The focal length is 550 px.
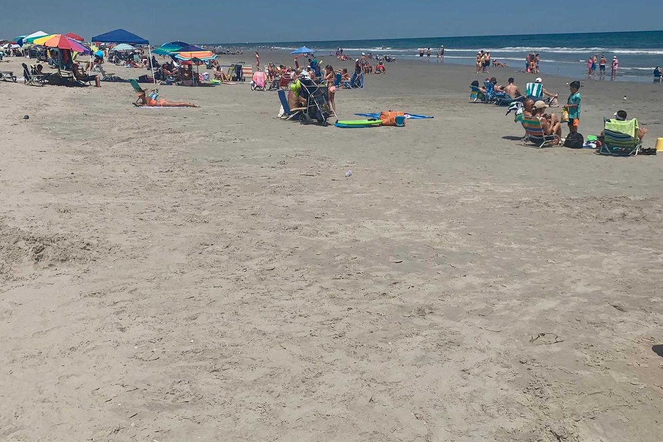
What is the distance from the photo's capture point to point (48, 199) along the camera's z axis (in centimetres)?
718

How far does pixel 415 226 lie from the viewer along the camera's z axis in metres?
6.52

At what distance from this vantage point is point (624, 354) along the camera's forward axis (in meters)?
3.88

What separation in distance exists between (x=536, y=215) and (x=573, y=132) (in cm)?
507

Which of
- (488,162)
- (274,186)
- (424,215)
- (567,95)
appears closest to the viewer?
(424,215)

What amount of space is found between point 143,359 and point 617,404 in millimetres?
3149

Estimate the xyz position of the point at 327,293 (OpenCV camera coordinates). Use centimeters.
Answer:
(-3, 64, 487)

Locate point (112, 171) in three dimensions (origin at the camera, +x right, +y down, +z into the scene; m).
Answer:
(-3.52, -0.79, 8.92)

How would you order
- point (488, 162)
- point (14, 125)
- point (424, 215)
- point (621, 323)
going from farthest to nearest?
point (14, 125)
point (488, 162)
point (424, 215)
point (621, 323)

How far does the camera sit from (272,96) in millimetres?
21822

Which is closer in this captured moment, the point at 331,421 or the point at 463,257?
the point at 331,421

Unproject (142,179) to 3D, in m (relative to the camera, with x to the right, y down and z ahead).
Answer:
(-2.89, -0.63, 8.49)

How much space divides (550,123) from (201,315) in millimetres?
9123

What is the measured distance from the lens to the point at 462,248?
5842 millimetres

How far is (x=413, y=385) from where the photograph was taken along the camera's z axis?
3.56 m

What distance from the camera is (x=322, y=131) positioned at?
13.2 metres

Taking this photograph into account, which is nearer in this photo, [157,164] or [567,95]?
[157,164]

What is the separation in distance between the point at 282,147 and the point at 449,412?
8577 millimetres

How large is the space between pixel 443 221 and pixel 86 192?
4.84m

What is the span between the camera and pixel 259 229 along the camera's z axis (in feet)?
21.1

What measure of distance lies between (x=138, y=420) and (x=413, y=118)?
1306 centimetres

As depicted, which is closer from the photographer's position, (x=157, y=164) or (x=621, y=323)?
(x=621, y=323)

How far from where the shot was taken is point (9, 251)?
17.9 ft
